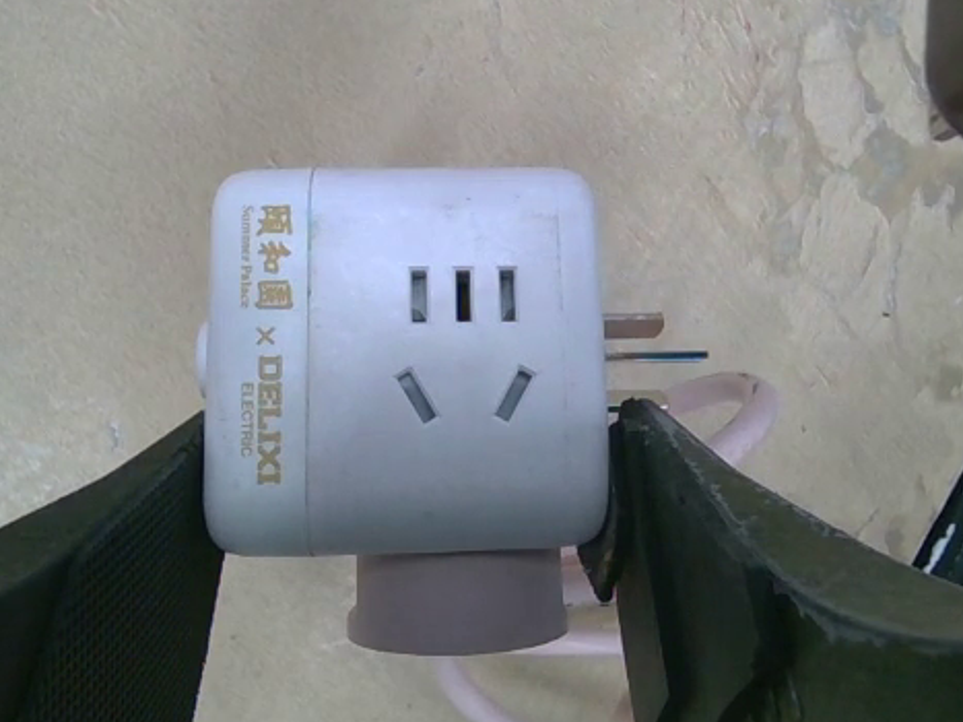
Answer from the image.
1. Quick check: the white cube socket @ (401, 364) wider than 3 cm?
Yes.
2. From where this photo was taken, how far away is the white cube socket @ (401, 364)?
Estimated at 12.2 cm.
